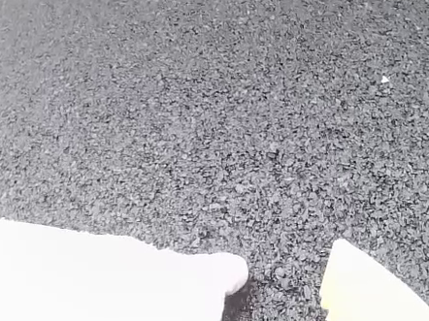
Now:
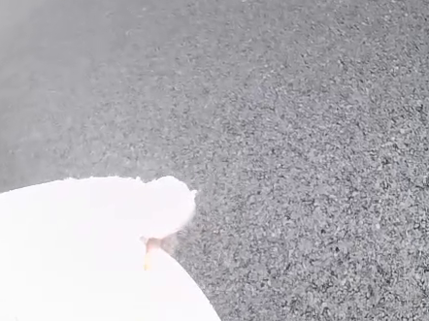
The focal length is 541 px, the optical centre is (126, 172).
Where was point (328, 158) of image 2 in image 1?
[119, 218]
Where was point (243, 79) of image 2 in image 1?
[30, 93]
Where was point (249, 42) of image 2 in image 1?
[50, 45]
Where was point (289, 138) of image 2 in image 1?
[71, 181]
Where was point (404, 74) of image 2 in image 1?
[255, 101]
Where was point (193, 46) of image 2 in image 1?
out of view
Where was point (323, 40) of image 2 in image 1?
[144, 46]
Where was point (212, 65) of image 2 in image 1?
out of view
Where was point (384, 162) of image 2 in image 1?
[205, 234]
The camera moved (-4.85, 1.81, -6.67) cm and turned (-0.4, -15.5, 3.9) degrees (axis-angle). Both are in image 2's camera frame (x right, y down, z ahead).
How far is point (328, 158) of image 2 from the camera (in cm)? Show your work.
Match in image 1: (119, 218)
Lens distortion: too large to triangulate
Estimated depth ≈ 23.2 cm
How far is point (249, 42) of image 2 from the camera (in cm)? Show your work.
Match in image 1: (50, 45)
Lens distortion: too large to triangulate
Estimated depth ≈ 31.1 cm
